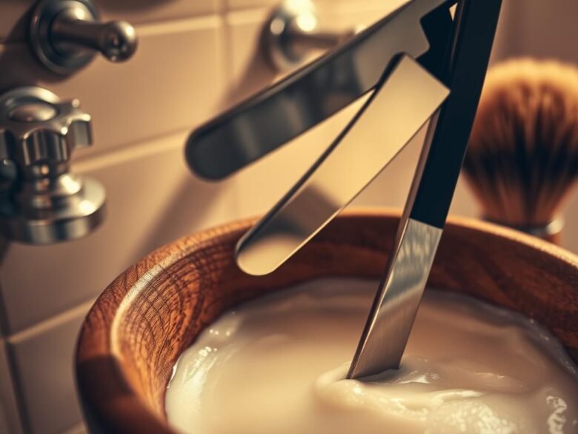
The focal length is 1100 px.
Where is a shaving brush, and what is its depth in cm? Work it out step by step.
Location: (535, 142)
Edges: (507, 224), (561, 63)
Size in the image = √((561 - 507)² + (224 - 63)²) = 170 px
Actual size ≈ 5.8 cm
Depth = focal length · actual size / size in the image = 1100 · 5.8 / 170 = 37.5 cm
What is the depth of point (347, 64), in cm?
23.7
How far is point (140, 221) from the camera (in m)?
0.345
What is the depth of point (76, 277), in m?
0.329
